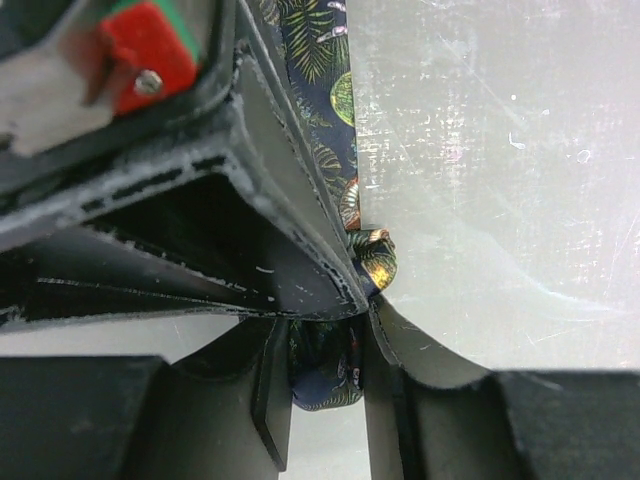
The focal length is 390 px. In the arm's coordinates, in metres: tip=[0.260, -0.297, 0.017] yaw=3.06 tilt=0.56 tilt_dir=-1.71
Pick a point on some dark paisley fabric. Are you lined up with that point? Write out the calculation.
Dark paisley fabric: pixel (307, 27)
Where the gripper would land: (327, 290)
Gap right in the image ≈ -0.005 m
Gap up in the image ≈ 0.090 m
Image right, in the arm's axes = (cos(yaw), sin(yaw)) = (cos(3.06), sin(3.06)) = (-0.997, 0.082)
Image up, in the arm's axes = (-sin(yaw), cos(yaw)) = (-0.082, -0.997)
Move = gap right × image right + gap up × image up = -0.005 × (-0.997, 0.082) + 0.090 × (-0.082, -0.997) = (-0.002, -0.090) m
New position = tip + move = (0.260, -0.297) + (-0.002, -0.090) = (0.258, -0.387) m
Length of the move = √((-0.002)² + (-0.090)²) = 0.090 m
Lined up (within 0.02 m)? 0.090 ≥ 0.02, so no
